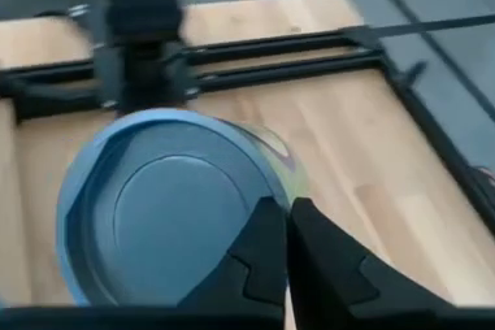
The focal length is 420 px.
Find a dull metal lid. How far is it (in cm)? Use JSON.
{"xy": [170, 177], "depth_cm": 12.0}
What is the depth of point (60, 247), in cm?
11.5
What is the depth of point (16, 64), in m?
0.565
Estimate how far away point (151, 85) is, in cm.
54.5
